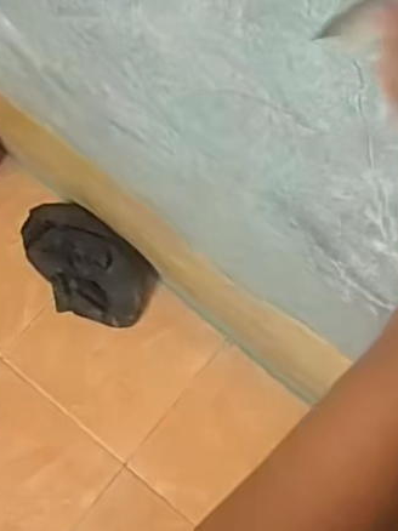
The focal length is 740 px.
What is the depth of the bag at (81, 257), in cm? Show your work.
Edge pixels: (25, 219), (142, 315)
Real size ≈ 28.1 cm
Size in pixels = sqrt((142 - 25)^2 + (315 - 219)^2) = 151 px
Depth = focal length * real size / size in pixels = 740 * 28.1 / 151 = 137.7 cm
